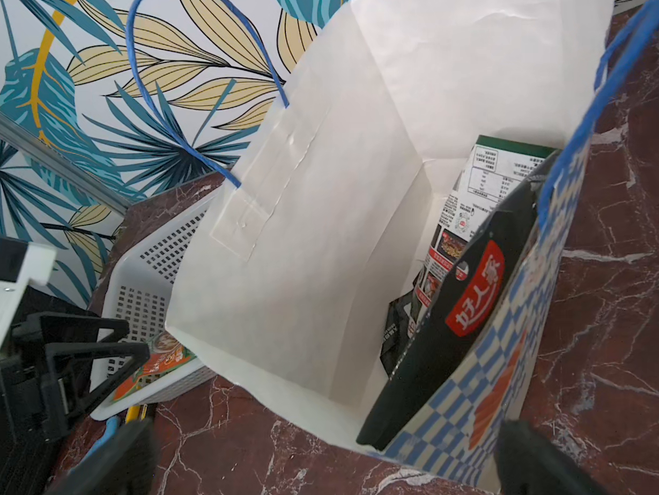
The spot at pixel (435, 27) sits 282 mm from the camera.
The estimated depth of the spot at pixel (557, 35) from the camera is 237 mm.
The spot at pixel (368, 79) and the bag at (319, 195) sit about 113 mm from each other.
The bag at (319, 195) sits 341 mm from the camera.
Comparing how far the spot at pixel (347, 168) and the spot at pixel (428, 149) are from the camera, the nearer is the spot at pixel (347, 168).
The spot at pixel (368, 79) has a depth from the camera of 339 mm.
